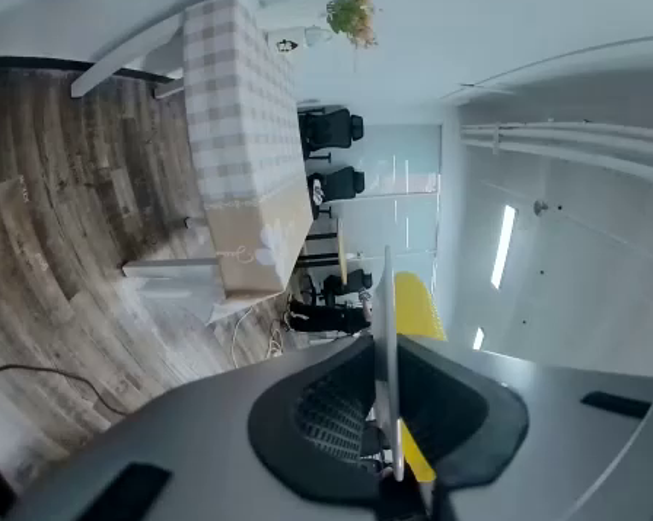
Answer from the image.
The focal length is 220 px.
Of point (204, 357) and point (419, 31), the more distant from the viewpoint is point (204, 357).
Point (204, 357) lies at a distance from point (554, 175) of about 4.0 m.
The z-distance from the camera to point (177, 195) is 1.2 m.
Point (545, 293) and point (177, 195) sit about 4.3 m from each other.
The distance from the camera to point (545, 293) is 2.3 m.
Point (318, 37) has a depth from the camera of 0.5 m.
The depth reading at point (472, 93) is 1.6 m.
